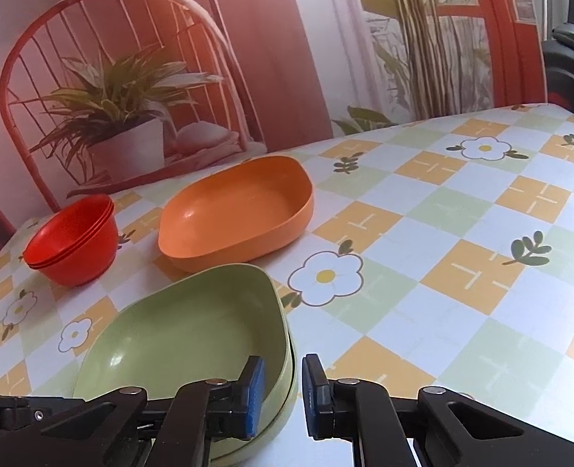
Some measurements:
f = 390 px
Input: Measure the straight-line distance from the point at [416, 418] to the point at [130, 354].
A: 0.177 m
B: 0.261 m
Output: A
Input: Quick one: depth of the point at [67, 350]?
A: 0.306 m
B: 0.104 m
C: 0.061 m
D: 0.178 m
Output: A
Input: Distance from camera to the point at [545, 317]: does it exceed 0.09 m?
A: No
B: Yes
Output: B
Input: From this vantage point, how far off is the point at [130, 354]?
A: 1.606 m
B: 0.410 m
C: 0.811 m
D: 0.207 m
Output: D
